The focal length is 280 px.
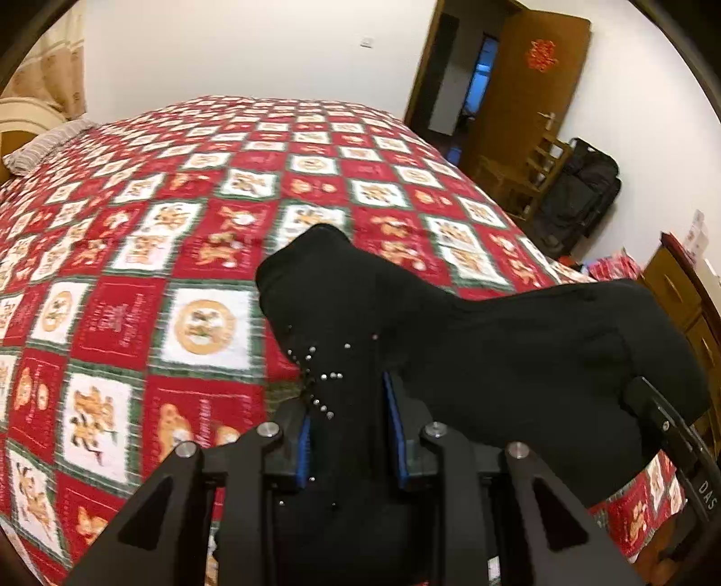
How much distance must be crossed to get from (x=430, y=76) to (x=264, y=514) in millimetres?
4207

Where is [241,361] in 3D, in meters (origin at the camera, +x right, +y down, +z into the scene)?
(-0.081, 0.039, 0.188)

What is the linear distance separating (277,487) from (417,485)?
3.8cm

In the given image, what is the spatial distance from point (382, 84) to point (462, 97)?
2.368 meters

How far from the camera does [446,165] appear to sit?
59.5 centimetres

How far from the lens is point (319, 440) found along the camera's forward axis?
0.085 m

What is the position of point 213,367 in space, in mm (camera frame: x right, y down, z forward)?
(-101, 43, 179)

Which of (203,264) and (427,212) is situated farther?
(427,212)

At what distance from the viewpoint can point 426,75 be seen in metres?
2.610

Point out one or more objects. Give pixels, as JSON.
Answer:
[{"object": "black pants", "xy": [472, 343]}]

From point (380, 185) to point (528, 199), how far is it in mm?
1780

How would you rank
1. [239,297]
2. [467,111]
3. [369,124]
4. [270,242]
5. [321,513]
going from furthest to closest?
[467,111] → [369,124] → [270,242] → [239,297] → [321,513]

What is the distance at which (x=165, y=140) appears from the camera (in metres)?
0.485

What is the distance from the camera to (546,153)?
1.373 metres

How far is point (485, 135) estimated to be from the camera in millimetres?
1966

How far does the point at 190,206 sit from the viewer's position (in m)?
0.296

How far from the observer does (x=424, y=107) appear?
117.83 inches

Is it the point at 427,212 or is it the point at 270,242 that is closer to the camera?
the point at 270,242
